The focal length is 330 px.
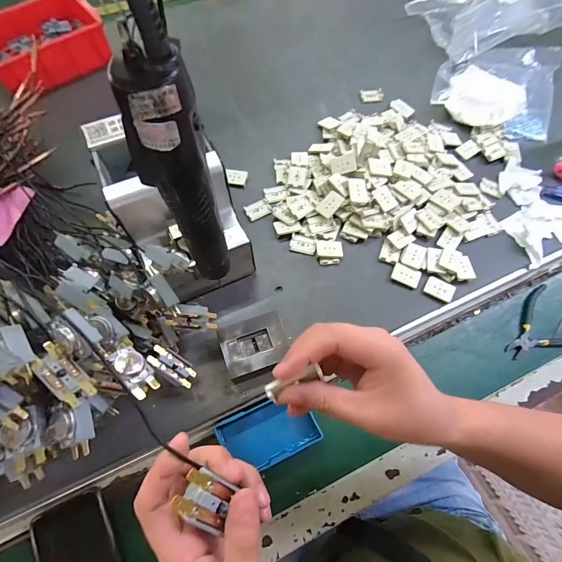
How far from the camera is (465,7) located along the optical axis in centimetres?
63.9

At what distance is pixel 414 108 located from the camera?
583mm

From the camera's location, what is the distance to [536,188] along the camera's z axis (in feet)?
1.676

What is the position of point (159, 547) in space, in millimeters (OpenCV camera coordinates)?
(-69, 152, 176)

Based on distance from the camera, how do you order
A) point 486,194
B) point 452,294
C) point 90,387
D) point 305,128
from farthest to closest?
point 305,128 > point 486,194 > point 452,294 > point 90,387

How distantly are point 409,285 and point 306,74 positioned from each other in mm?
456

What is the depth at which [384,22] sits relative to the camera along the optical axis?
2.512ft

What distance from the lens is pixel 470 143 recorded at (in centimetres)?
55.5

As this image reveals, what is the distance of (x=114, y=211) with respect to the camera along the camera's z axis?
0.350 meters

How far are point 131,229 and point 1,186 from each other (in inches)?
7.65

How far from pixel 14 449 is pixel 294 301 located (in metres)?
0.317

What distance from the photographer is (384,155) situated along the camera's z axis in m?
0.523

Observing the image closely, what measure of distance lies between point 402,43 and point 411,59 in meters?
0.071

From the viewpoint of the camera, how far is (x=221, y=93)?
2.001 ft

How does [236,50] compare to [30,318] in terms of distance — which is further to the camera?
[236,50]

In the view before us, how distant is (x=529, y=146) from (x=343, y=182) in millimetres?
324

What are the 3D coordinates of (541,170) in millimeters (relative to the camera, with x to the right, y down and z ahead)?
(410, -170, 525)

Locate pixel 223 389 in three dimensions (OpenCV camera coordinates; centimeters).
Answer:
(-7.0, 13.5, 39.3)

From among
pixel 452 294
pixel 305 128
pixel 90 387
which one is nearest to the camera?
pixel 90 387

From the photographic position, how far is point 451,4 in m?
0.655

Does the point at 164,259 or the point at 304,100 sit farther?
the point at 304,100

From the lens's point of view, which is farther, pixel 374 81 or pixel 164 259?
pixel 374 81

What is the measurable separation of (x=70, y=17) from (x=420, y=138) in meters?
0.678
